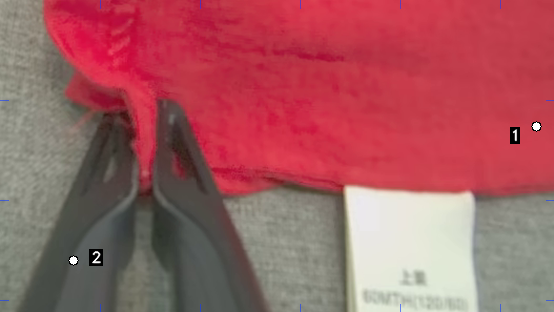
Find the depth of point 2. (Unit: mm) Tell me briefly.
Roughly 65 mm from the viewpoint.
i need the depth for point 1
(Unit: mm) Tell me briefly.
It's 128 mm away.
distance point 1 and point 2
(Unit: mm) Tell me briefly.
Roughly 105 mm.
